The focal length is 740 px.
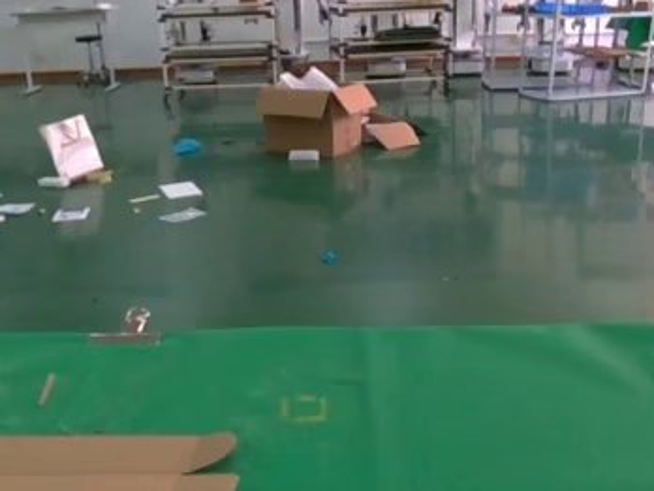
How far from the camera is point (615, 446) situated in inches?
22.76

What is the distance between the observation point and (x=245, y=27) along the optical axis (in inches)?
271.96

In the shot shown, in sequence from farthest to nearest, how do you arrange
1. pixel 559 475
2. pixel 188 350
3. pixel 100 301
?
pixel 100 301 > pixel 188 350 > pixel 559 475

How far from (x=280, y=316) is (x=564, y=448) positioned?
2.288m

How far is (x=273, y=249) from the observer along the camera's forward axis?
347.7 cm

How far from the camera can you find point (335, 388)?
670 mm

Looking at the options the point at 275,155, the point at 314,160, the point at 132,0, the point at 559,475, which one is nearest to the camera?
the point at 559,475

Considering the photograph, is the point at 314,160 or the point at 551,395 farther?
the point at 314,160

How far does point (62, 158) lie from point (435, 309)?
2.236 metres

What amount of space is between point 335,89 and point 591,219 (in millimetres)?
1567

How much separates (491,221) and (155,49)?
469.9 centimetres

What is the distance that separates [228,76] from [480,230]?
399.6 cm

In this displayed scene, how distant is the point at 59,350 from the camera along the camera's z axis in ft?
2.457

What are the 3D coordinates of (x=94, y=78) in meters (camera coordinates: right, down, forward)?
(-2.333, -1.684, 7.299)

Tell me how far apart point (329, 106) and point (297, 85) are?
0.229 metres

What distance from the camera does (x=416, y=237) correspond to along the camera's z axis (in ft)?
11.832

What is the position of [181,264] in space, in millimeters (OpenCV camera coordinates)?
(-653, 82, 3310)

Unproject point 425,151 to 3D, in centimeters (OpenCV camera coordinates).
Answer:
(66.8, -64.1, 499.2)

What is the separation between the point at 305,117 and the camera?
426.1 centimetres

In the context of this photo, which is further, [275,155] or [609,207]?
[275,155]

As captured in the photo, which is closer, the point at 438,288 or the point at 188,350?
the point at 188,350

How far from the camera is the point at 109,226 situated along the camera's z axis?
12.300ft

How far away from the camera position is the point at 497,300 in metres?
2.971
